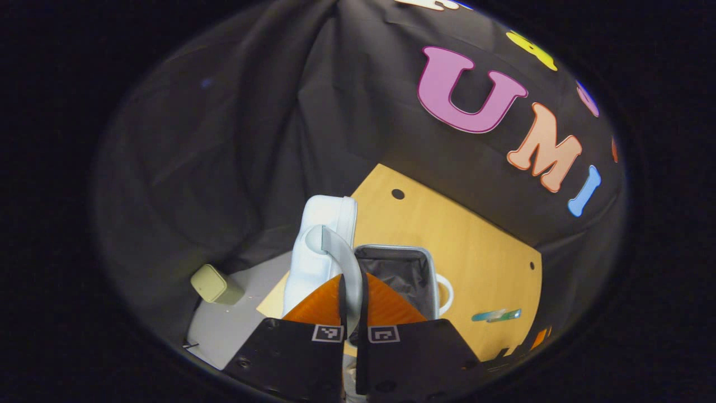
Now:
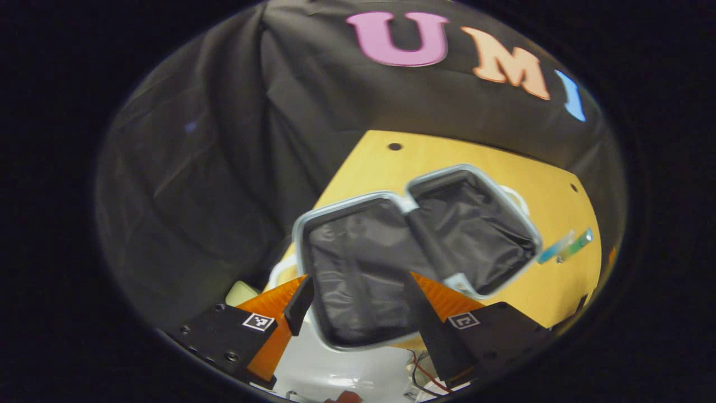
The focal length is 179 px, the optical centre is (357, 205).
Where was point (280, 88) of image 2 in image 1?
[314, 91]
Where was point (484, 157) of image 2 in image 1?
[469, 224]
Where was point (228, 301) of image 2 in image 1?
[194, 281]
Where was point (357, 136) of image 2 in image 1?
[367, 169]
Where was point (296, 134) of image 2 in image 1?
[308, 142]
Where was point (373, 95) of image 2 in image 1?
[401, 136]
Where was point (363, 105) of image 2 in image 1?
[387, 141]
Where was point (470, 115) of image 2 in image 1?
[476, 184]
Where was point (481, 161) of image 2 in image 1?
[464, 227]
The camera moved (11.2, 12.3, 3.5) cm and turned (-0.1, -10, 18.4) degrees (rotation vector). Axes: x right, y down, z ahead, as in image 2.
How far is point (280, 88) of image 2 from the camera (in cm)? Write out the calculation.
Match in image 1: (314, 91)
Lens distortion: too large to triangulate
Estimated depth ~ 56.5 cm
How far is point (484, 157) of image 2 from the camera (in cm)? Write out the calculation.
Match in image 1: (469, 224)
Lens distortion: too large to triangulate
Estimated depth ~ 52.8 cm
